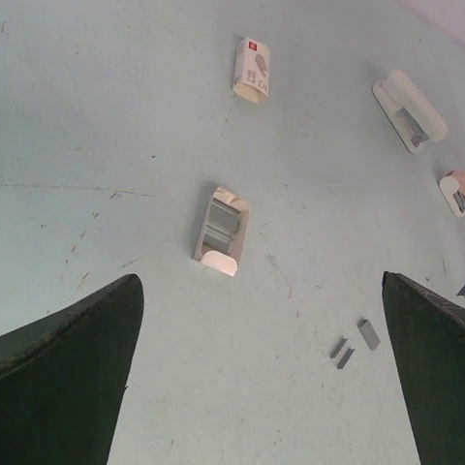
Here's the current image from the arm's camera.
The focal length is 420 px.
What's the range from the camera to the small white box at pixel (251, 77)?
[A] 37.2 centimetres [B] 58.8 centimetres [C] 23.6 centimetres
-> A
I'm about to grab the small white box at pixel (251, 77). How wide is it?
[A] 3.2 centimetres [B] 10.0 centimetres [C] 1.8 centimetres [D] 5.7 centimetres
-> A
